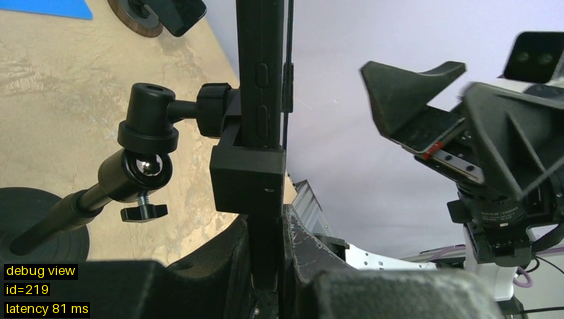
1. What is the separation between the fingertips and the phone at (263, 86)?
8.0 centimetres
